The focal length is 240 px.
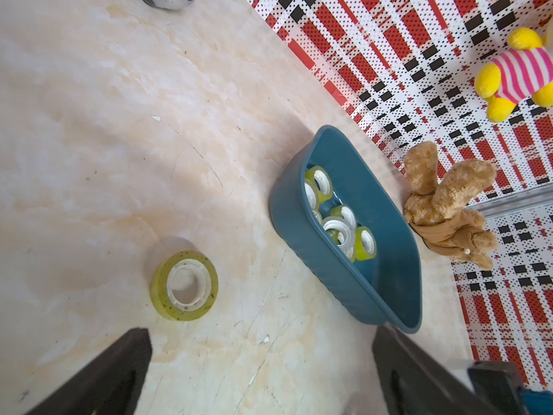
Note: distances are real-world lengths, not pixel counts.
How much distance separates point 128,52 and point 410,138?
652 mm

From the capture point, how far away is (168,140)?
223 mm

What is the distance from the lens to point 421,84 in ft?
1.776

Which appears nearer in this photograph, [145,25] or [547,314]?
[145,25]

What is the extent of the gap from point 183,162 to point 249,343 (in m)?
0.167

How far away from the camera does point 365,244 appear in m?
0.406

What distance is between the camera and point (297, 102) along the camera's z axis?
41.9 centimetres

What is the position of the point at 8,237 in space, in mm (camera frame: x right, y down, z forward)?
(-156, 16, 131)

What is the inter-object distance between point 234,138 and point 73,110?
6.03 inches

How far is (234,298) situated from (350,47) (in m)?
0.507

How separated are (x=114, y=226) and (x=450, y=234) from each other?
0.629 m

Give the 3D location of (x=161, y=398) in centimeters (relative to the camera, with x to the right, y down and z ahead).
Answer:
(-7.9, 12.1, 16.2)

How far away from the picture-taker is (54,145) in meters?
0.159

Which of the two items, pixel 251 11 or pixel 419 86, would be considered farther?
pixel 419 86

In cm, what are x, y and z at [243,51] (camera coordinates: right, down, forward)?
(-5.0, -21.7, 35.3)

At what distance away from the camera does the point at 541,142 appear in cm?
60.6

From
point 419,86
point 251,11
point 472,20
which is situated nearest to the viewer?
point 251,11

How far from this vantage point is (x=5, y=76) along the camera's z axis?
0.151 metres

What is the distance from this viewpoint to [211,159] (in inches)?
9.88

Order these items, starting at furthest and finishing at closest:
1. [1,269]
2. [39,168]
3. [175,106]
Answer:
[175,106] → [39,168] → [1,269]

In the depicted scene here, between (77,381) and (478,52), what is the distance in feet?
2.220

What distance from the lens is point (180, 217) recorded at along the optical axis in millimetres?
208

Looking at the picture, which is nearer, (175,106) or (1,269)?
(1,269)
